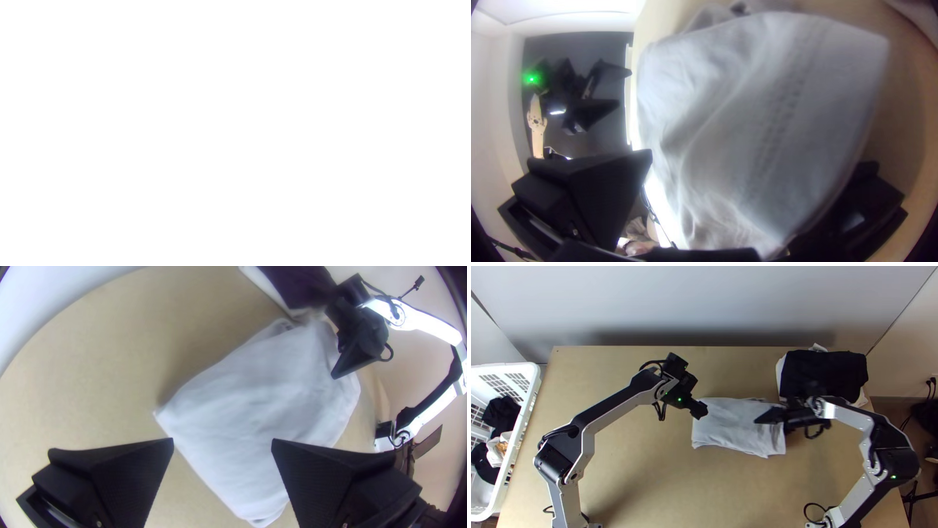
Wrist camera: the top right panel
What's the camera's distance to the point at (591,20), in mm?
Approx. 1003 millimetres

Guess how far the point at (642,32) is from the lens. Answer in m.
Approx. 0.427 metres

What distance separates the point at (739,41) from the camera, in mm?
Approx. 109 millimetres

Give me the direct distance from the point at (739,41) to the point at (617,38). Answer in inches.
Approx. 70.1 inches

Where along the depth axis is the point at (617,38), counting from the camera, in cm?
Approx. 144.9 centimetres

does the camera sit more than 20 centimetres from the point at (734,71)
No

